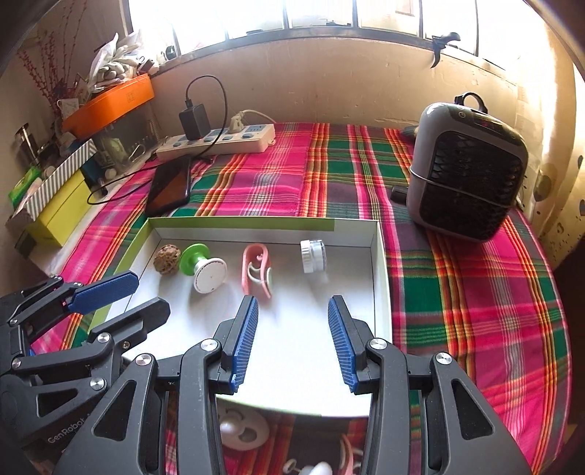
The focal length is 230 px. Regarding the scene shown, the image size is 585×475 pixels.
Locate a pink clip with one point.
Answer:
(257, 269)

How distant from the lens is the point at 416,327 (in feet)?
0.490

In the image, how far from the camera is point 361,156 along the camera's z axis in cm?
31.8

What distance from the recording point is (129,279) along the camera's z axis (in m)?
0.129

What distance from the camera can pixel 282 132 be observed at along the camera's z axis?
1.322 ft

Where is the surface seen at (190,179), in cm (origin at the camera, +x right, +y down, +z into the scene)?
(-15.6, -10.1, 31.5)

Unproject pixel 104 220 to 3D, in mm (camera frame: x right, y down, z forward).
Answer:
(-330, -44, 296)

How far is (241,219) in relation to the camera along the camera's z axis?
19.8 centimetres

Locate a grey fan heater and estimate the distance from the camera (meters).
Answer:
(468, 171), 0.140 meters

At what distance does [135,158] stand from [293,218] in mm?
513

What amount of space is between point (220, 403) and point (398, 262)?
0.185m

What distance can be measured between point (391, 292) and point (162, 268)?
0.684ft

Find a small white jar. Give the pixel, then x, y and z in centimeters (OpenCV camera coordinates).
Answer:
(312, 256), at (1.7, 0.9, 17.5)

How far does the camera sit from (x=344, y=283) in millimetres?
182

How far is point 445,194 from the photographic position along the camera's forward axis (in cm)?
16.5

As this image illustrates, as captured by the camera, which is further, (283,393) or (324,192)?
(324,192)

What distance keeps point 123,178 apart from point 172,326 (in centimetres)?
43.0

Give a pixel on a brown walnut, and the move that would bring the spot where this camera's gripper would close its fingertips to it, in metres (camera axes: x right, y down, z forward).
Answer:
(167, 258), offset (-0.118, -0.024, 0.060)

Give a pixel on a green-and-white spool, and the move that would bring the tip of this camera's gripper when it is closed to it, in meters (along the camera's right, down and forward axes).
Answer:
[200, 266], offset (-0.072, -0.019, 0.037)

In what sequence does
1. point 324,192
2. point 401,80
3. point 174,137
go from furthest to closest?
point 174,137, point 401,80, point 324,192

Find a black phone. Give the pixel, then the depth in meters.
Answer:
(170, 186), 0.305 meters

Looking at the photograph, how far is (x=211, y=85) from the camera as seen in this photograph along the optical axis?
40.7cm

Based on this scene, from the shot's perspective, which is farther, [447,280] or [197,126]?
[197,126]
